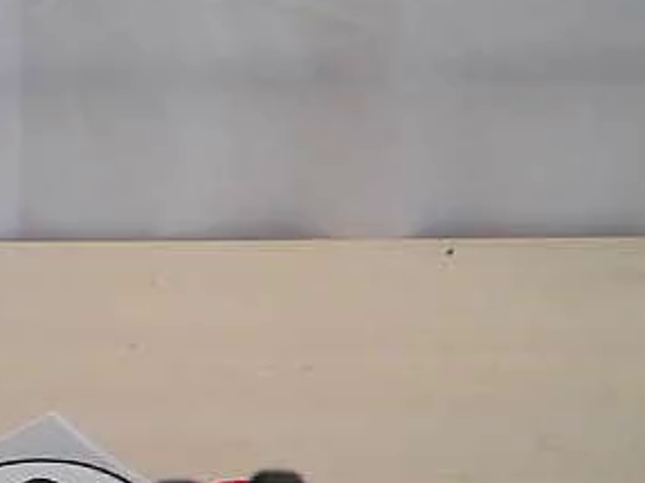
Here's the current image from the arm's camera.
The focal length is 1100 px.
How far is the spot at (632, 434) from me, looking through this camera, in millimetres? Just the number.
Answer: 527
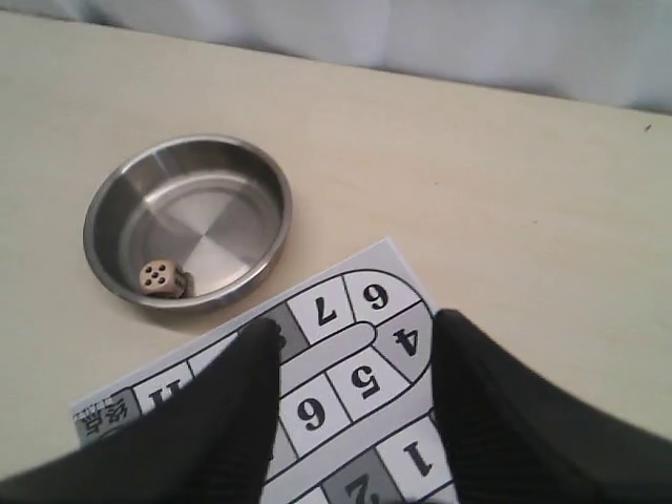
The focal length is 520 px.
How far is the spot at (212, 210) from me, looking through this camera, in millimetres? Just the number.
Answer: 499
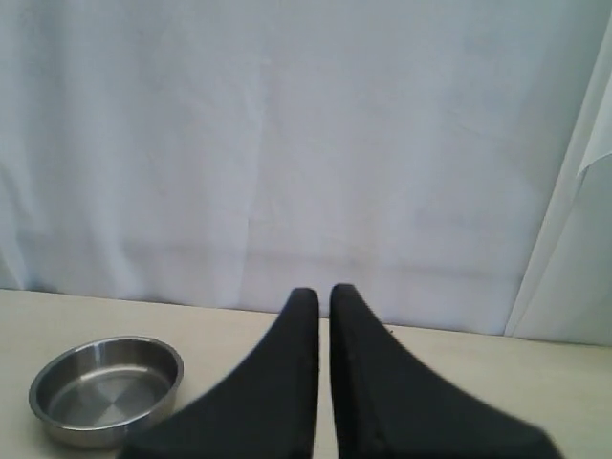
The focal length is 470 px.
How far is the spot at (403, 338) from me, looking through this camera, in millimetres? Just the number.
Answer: 806
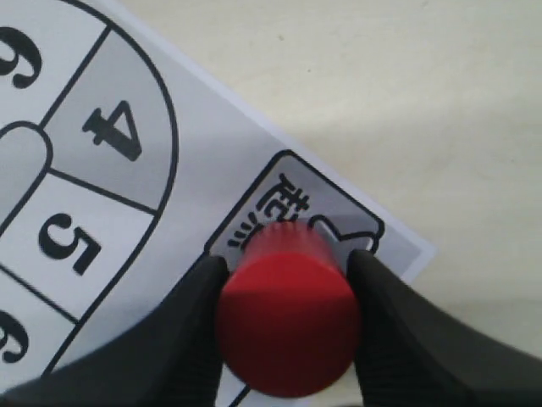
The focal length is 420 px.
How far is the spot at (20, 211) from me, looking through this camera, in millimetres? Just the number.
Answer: 161
